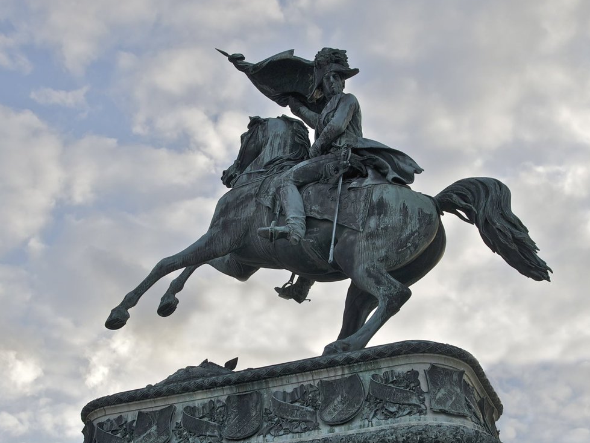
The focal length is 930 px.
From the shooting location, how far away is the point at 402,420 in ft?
28.5

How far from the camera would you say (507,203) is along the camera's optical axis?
35.5 feet

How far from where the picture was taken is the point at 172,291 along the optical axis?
39.1ft

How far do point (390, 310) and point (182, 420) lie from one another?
8.19 feet

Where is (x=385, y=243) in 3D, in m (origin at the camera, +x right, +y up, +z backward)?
(1.01, -0.25, -10.31)

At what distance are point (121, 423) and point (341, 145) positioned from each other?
423 cm

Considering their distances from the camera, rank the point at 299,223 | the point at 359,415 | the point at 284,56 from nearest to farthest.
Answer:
the point at 359,415 < the point at 299,223 < the point at 284,56

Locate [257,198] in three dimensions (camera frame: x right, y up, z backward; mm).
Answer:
(-465, 284, -11357)

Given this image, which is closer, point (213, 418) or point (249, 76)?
point (213, 418)

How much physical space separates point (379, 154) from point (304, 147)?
118cm

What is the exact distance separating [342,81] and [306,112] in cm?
67

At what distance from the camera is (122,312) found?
36.3 ft

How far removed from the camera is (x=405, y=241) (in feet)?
34.0

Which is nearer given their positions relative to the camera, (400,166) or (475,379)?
(475,379)

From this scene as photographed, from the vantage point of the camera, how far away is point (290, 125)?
1245cm

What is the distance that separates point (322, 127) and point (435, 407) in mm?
4424

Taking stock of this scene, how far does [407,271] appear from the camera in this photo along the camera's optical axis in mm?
10917

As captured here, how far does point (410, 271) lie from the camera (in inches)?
430

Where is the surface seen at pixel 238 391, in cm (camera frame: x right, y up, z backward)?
(-59, -177, -968)

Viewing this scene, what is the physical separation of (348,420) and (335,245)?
2357mm

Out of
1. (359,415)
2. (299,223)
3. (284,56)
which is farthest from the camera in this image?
(284,56)

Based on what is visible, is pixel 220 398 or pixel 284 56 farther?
pixel 284 56

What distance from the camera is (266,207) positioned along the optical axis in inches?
440
